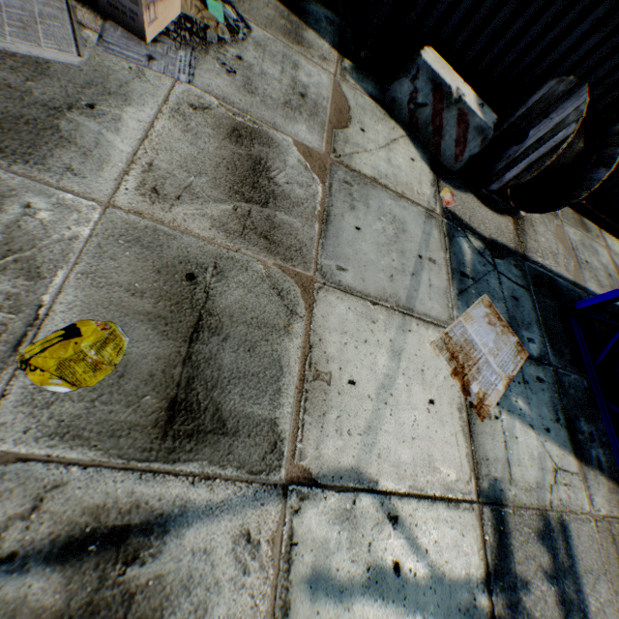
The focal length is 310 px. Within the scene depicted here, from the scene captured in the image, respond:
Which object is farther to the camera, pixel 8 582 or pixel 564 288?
pixel 564 288

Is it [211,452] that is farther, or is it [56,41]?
[56,41]

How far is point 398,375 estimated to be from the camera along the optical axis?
328 cm

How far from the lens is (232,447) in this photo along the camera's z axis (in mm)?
2312

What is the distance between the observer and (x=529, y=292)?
5.23m

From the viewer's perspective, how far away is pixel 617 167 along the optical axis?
22.3ft

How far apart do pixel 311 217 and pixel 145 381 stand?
2.43 m

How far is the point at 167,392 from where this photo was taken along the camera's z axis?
7.42ft

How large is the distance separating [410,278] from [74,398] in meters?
3.58

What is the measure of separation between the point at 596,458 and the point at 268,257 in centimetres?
521

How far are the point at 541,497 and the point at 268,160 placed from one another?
5.00 meters

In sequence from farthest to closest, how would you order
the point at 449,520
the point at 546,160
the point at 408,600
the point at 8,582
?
1. the point at 546,160
2. the point at 449,520
3. the point at 408,600
4. the point at 8,582

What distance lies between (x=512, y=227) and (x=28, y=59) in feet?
23.4

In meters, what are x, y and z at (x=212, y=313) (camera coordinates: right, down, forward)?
(-0.83, 0.04, 2.63)

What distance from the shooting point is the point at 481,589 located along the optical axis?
277 centimetres

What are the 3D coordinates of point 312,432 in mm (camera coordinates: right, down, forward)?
(29, 1047, 2629)

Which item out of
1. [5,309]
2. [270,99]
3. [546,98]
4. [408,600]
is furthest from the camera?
[546,98]

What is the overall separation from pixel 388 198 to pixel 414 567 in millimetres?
4179

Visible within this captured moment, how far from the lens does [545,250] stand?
617 cm

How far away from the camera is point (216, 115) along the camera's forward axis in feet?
11.6

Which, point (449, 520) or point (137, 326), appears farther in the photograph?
point (449, 520)

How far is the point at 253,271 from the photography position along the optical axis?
298cm

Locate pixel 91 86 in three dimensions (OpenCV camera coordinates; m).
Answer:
(-2.09, -2.13, 2.96)
